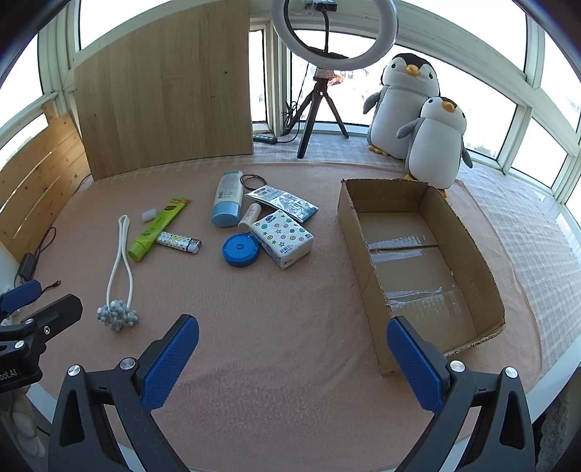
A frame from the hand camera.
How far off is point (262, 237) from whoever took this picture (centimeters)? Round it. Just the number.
29
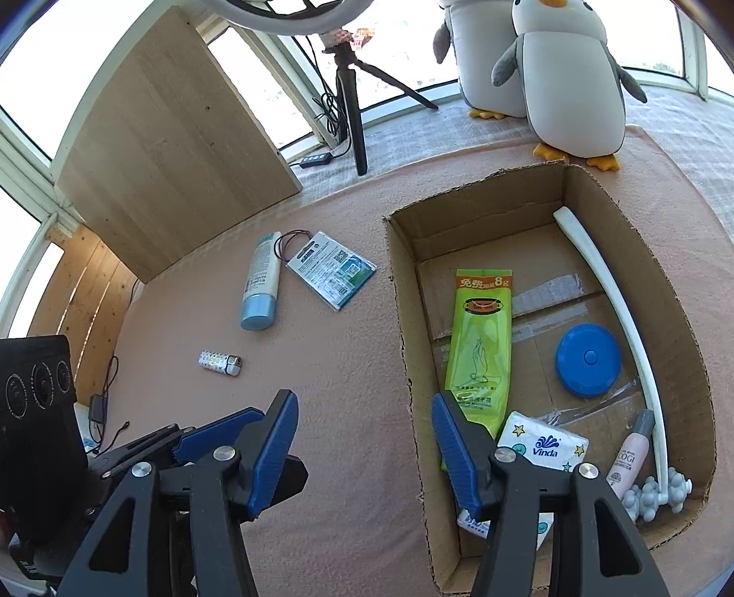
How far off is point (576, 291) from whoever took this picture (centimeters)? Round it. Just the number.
19
